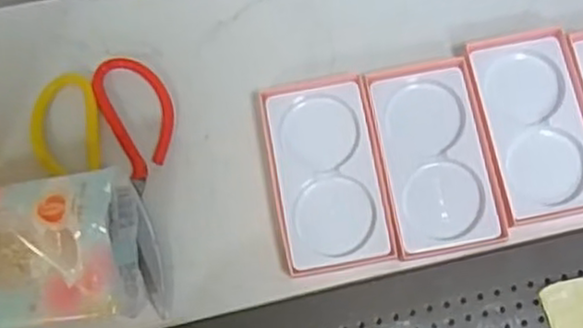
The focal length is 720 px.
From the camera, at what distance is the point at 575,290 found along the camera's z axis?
522 mm

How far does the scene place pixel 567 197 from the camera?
54.1 cm

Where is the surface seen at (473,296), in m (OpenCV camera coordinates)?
(0.136, 0.099, 0.534)

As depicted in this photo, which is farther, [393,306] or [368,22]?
[368,22]

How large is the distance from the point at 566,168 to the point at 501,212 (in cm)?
6.5

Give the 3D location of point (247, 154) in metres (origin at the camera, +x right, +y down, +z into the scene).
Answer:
(-0.035, -0.007, 0.582)

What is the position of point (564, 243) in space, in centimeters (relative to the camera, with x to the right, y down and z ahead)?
(20.7, 6.0, 53.8)

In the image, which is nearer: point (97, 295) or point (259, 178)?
point (97, 295)

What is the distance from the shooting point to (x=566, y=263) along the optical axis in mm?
538

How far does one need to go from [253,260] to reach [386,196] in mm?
113

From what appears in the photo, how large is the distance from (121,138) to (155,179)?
4.4 centimetres

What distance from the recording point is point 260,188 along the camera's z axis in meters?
0.57

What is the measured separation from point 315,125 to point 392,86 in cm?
6.8

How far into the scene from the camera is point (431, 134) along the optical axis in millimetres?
558

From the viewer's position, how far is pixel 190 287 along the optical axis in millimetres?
553

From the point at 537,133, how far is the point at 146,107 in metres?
0.31

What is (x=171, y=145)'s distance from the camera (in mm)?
587

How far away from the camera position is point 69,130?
586 mm

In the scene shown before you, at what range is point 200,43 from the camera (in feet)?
2.00

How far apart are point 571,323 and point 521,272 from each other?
5.1 centimetres

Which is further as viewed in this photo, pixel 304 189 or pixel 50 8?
pixel 50 8
